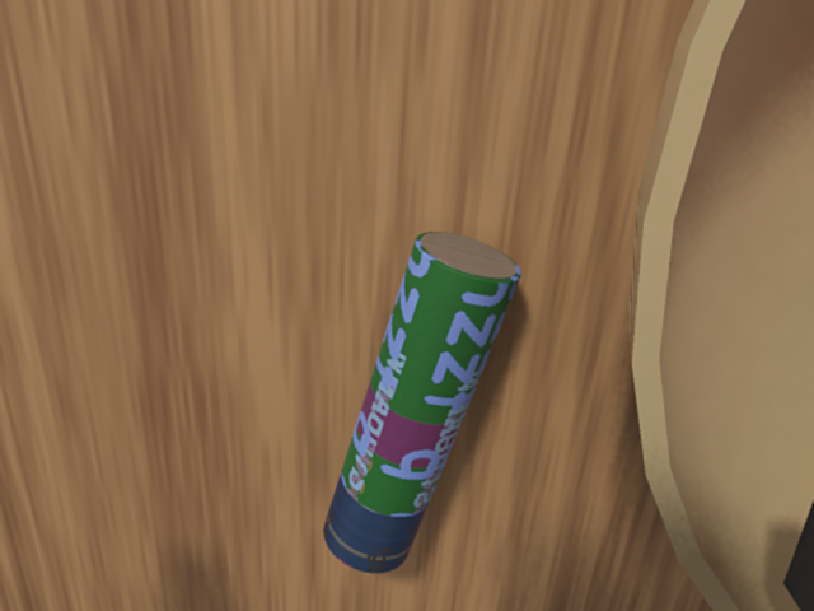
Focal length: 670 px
> Where does the spot at (x=257, y=581) lie vertically with respect to the gripper's line of approach, according to the wrist camera (cm)? Roughly is fine.
6 centimeters down
> In the direction the gripper is pointing, how far off is the spot at (x=293, y=14) (cm)? Roughly is fine.
5 centimeters
> Left or right of the gripper: the spot at (x=257, y=581)?
left
> Measure how far the spot at (x=293, y=14) sits above or below the gripper's centerline in the wrist view. [cm] Roughly is fine.
6 centimeters up
> does the spot at (x=532, y=259) fall within 10 centimeters of gripper tips
Reply YES or NO.
YES
> Are the gripper fingertips closer than 1.7 centimeters to the battery? Reply YES or NO.
NO
